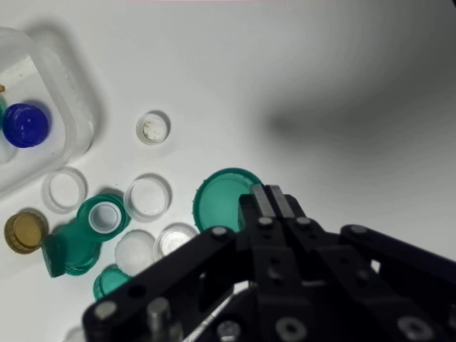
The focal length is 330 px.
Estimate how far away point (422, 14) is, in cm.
25.1
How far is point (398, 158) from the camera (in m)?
0.263
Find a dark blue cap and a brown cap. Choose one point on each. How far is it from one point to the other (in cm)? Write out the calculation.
Dark blue cap: pixel (24, 118), depth: about 29.8 cm
Brown cap: pixel (26, 229), depth: about 31.7 cm
Offset across the image: about 10.6 cm
Depth offset = 31.7 - 29.8 = 1.9 cm
Total distance = sqrt(offset across the image^2 + depth offset^2) = sqrt(10.6^2 + 1.9^2) = 10.8 cm
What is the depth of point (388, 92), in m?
0.259
